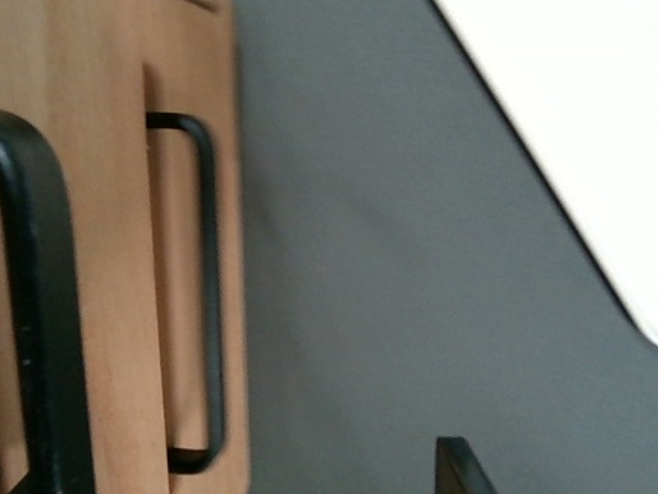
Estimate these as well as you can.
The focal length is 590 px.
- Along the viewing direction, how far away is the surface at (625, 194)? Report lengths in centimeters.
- about 34.0 cm
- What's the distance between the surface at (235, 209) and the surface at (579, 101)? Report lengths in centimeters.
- about 21.4 cm
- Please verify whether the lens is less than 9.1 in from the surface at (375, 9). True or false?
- false
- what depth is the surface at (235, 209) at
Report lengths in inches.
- about 15.1 in
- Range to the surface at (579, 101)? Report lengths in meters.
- about 0.335 m
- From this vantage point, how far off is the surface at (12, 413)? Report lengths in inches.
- about 6.0 in
